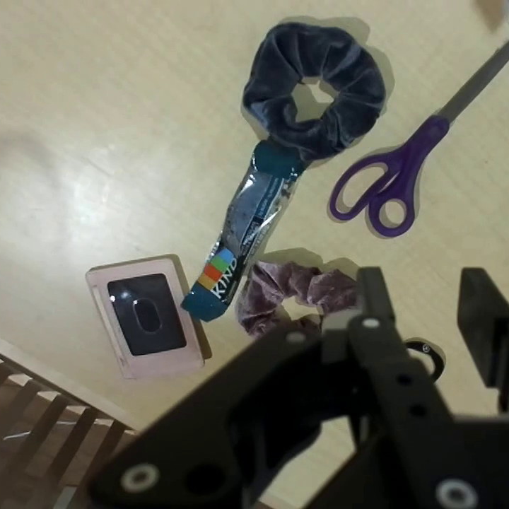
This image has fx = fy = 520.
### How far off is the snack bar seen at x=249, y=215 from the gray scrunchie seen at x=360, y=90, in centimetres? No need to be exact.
About 13 centimetres

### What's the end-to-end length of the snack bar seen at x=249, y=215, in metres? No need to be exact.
About 0.16 metres

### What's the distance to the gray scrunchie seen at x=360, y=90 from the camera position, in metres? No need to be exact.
About 0.38 metres

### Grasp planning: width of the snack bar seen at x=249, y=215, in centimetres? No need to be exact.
About 4 centimetres

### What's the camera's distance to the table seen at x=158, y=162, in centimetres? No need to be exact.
About 41 centimetres

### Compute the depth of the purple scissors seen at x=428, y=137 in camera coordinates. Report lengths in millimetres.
About 398 millimetres

